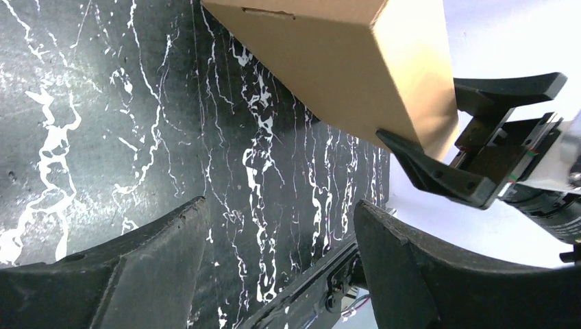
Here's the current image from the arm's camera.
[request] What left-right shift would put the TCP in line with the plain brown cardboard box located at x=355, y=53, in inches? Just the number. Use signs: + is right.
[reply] 2
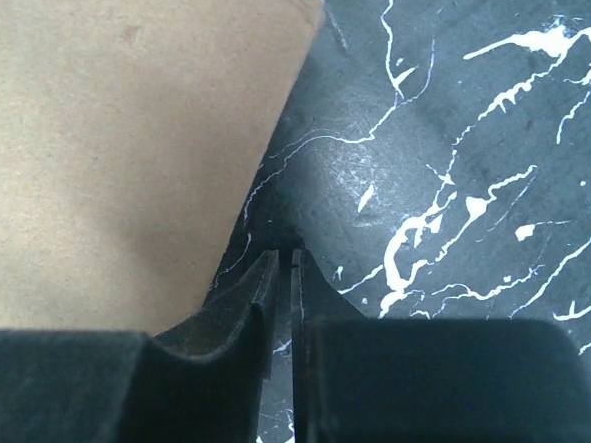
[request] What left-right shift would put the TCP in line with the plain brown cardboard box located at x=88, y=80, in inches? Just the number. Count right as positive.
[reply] -2
